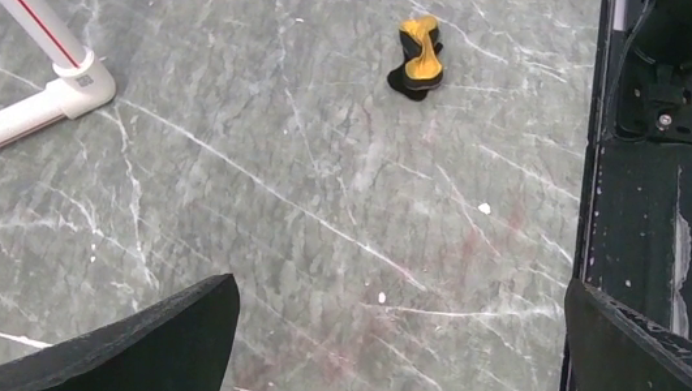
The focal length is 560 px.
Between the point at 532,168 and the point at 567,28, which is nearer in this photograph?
the point at 532,168

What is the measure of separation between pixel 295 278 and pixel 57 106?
260 millimetres

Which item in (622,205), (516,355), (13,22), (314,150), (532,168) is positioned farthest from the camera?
(13,22)

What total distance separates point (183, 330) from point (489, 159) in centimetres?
37.1

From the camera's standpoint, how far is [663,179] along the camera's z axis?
416 mm

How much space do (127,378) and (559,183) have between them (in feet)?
1.295

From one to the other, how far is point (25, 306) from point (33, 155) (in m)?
0.139

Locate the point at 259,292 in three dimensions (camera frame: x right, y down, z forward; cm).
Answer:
(-6.2, 7.2, 42.6)

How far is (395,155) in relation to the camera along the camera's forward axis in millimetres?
468

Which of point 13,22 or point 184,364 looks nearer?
point 184,364

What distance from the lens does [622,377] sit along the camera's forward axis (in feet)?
0.321

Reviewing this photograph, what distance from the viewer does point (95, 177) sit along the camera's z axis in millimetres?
500

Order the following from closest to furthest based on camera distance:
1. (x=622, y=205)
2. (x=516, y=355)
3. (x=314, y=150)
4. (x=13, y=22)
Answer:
(x=516, y=355), (x=622, y=205), (x=314, y=150), (x=13, y=22)

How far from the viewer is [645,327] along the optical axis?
102mm

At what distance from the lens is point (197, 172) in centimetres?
48.8

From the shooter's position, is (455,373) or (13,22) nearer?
(455,373)

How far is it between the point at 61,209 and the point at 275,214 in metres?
0.177

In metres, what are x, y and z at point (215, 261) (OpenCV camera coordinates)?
(-0.097, 0.051, 0.445)

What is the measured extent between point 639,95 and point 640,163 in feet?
0.204

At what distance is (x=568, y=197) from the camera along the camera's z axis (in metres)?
0.425

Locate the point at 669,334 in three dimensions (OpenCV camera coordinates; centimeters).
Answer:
(6.1, 2.6, 9.7)

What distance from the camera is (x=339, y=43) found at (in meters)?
0.537

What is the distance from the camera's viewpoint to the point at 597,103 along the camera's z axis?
0.463 meters
